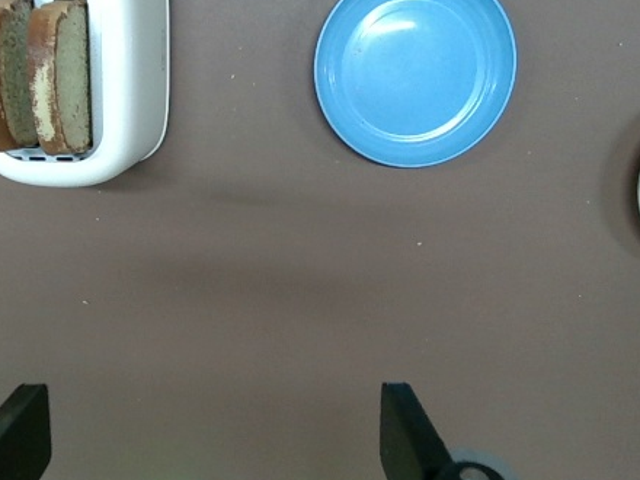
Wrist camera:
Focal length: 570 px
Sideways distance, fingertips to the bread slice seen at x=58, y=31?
left by 4.6 in
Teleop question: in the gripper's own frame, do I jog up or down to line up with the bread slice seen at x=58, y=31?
up
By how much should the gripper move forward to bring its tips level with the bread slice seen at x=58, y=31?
8.5 in
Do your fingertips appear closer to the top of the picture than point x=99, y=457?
yes
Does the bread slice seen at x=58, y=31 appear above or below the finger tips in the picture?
above
